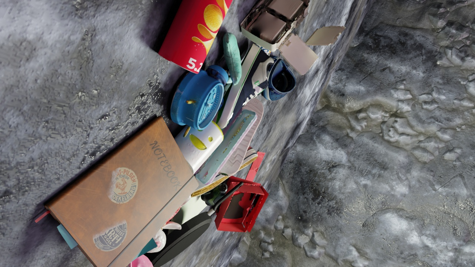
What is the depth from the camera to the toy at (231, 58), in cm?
69.6
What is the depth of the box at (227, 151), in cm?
83.3
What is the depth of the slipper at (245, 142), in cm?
92.2
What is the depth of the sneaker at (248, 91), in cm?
77.9
